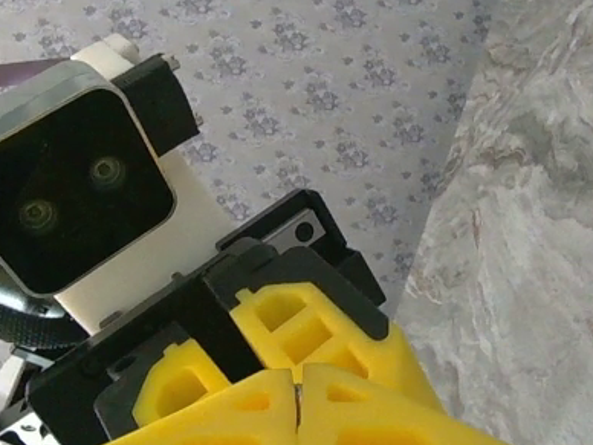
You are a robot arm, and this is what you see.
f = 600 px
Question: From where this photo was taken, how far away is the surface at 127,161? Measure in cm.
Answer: It's about 14.0 cm away.

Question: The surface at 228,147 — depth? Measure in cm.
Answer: I'd say 75.7 cm.

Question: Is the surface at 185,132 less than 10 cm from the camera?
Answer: No.

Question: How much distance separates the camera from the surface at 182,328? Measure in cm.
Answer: Somewhere near 14.9 cm.

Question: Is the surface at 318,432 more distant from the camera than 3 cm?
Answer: Yes.

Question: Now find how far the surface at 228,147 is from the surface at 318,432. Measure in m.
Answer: Straight line: 0.701 m.

